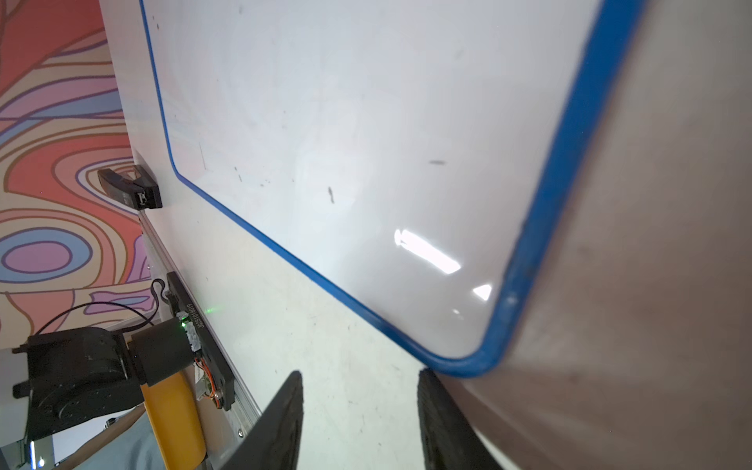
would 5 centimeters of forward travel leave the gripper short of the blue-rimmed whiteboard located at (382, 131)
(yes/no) no
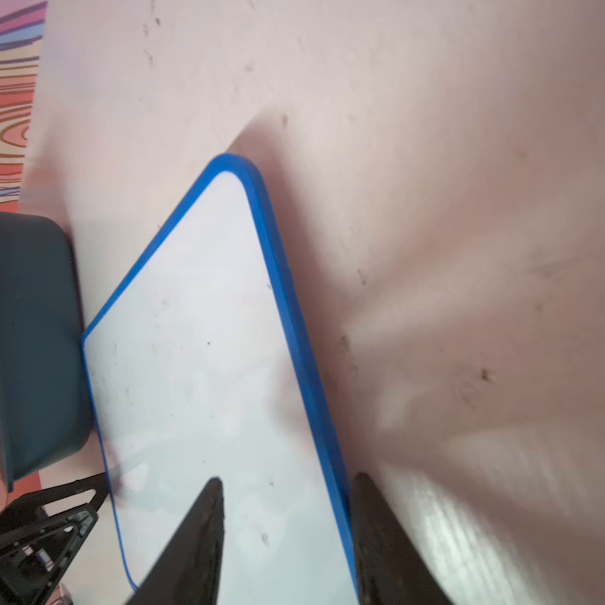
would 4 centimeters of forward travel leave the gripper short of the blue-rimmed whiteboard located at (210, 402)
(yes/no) yes
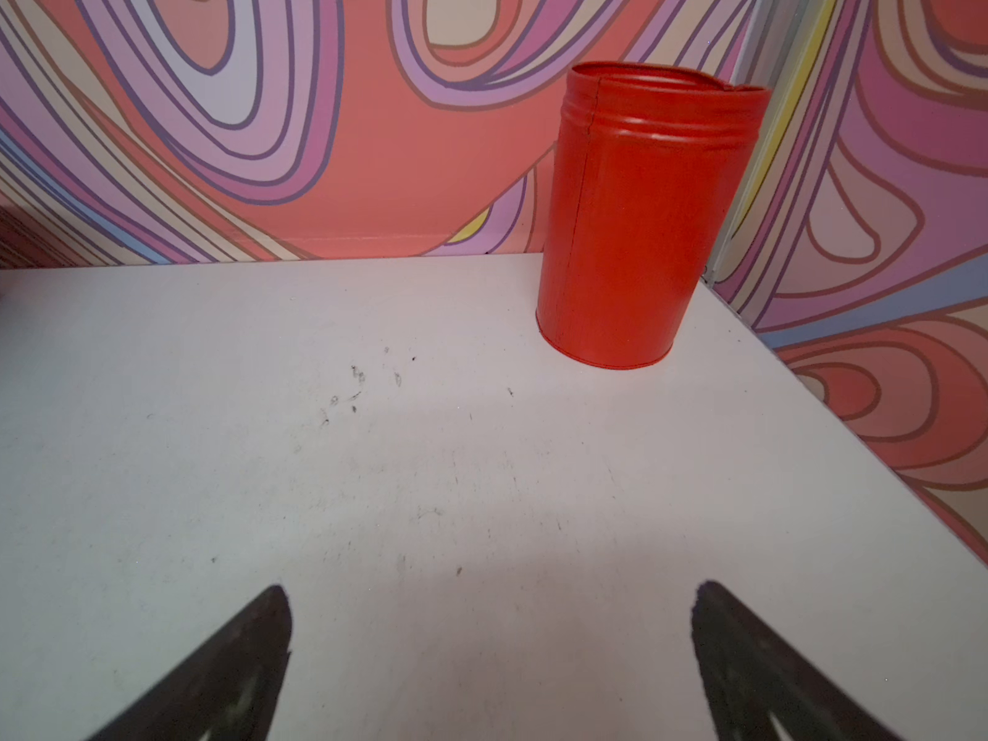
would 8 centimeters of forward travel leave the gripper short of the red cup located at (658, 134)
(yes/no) yes
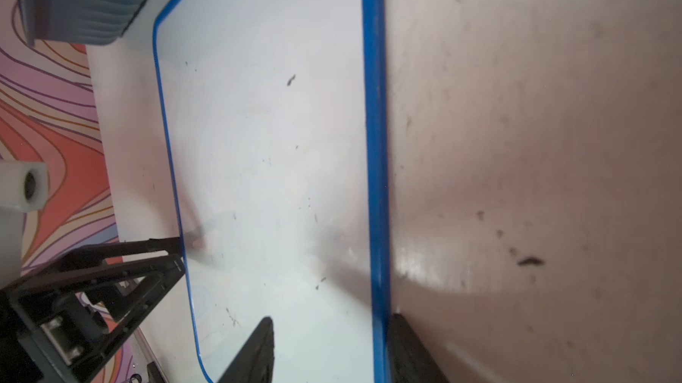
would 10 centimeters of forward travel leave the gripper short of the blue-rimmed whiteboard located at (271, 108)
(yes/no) no
